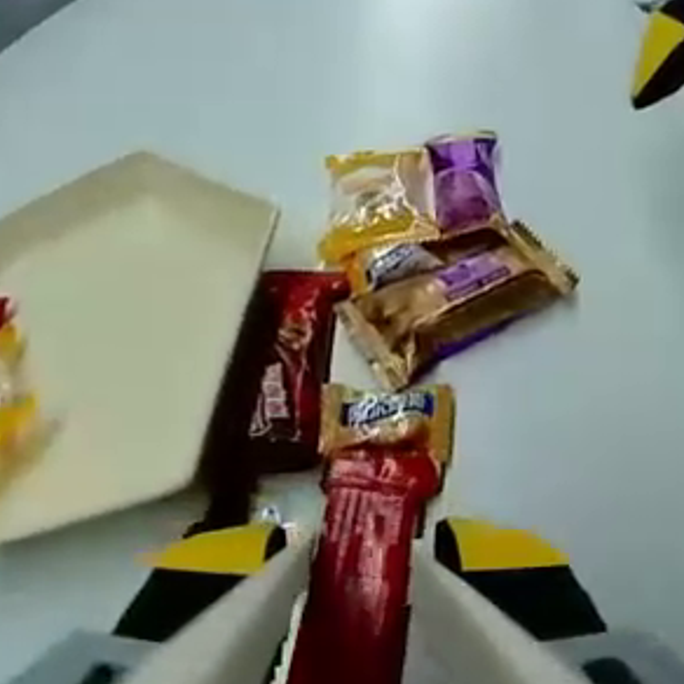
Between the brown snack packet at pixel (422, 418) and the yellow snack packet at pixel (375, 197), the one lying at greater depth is the yellow snack packet.
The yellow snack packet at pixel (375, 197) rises 18 mm from the table.
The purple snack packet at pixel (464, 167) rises 17 mm from the table.
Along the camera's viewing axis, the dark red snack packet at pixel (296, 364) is 165 mm out.
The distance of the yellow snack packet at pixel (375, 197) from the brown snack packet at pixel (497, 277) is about 66 mm.
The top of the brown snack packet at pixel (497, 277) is 16 mm above the table.
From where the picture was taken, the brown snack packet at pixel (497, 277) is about 174 mm away.
